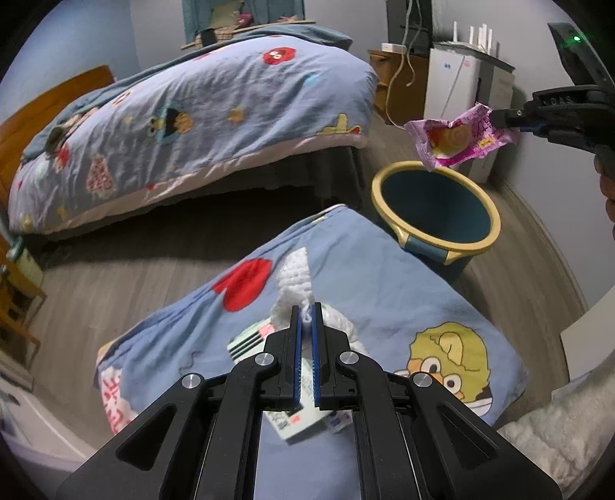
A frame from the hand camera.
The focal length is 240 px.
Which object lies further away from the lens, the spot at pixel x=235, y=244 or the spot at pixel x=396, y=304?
spot at pixel x=235, y=244

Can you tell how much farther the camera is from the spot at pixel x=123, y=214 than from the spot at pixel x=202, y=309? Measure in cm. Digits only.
35.9

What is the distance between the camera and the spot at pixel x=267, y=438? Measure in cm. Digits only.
19.6

